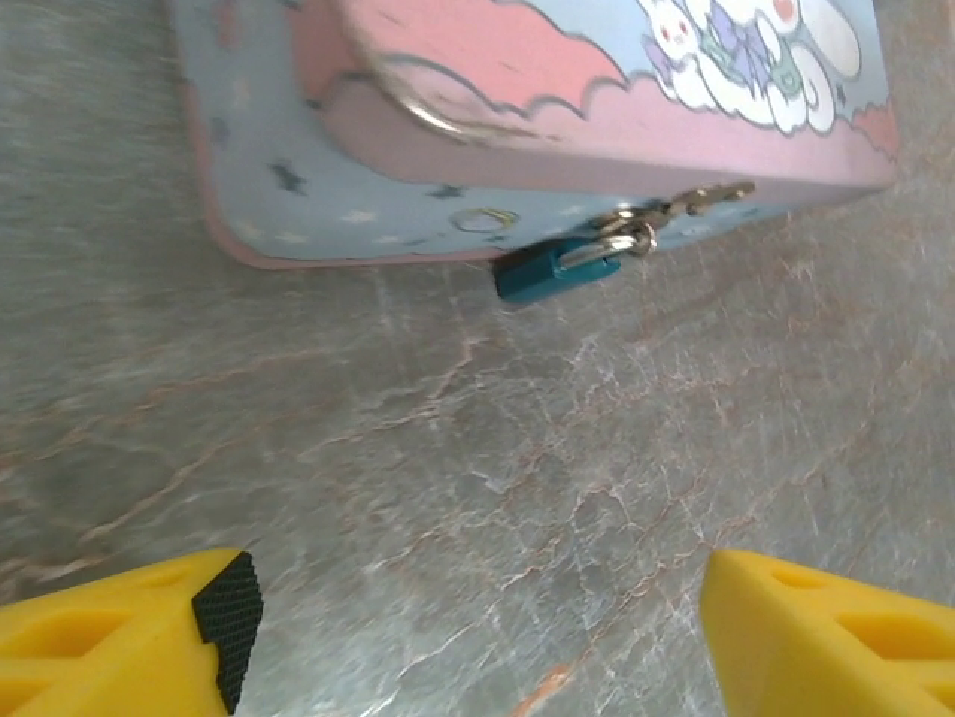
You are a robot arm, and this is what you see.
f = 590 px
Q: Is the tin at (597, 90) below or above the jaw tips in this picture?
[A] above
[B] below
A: [A] above
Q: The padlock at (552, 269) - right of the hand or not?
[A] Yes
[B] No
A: [A] Yes
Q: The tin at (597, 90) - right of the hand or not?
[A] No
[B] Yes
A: [B] Yes
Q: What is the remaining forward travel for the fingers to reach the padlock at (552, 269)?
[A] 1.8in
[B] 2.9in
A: [B] 2.9in
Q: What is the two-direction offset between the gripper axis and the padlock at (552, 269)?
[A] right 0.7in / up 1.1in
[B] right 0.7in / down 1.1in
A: [A] right 0.7in / up 1.1in
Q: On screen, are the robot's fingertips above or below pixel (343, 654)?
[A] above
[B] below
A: [A] above
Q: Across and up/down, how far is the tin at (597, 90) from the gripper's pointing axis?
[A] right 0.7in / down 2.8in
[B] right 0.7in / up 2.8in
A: [B] right 0.7in / up 2.8in
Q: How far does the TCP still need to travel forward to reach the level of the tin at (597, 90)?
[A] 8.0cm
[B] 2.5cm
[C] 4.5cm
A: [B] 2.5cm
